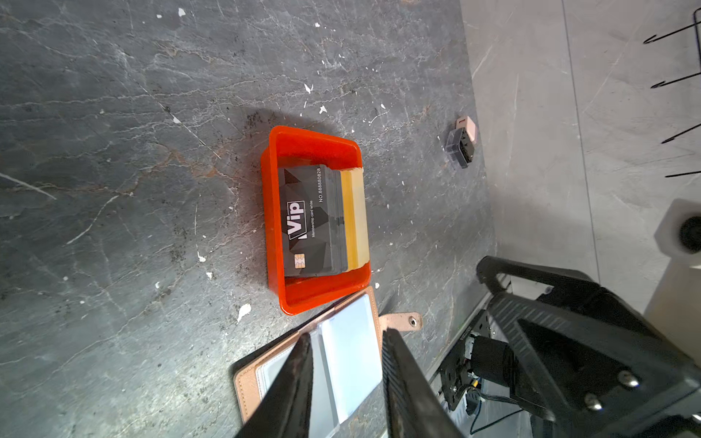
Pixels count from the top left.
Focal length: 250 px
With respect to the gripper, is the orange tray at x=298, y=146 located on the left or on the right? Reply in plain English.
Measured against the claw, the orange tray at x=298, y=146 lies left.
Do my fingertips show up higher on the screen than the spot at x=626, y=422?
Yes.
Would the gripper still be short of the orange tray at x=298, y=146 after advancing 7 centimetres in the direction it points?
Yes
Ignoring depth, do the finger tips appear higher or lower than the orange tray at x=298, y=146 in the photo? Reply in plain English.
The finger tips are lower in the photo.
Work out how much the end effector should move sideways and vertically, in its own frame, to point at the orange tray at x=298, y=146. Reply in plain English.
The in-plane displacement from the gripper axis to the orange tray at x=298, y=146 amounts to 4.2 centimetres left and 3.7 centimetres up.
